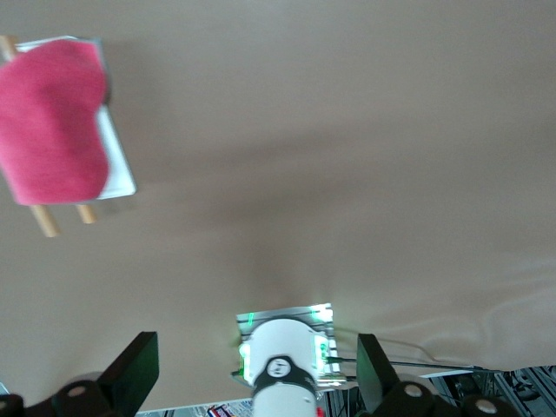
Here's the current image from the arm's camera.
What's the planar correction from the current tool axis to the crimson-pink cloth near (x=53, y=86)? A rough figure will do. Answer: 0.27 metres left, then 0.19 metres up
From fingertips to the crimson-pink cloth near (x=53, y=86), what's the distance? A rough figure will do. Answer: 0.42 metres
